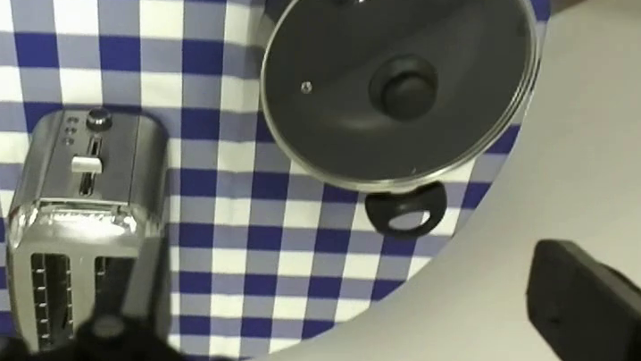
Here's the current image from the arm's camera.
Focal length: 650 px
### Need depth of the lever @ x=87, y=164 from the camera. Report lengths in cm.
59.1

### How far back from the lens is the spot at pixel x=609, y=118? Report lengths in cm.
109.2

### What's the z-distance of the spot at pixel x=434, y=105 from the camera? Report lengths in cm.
61.6

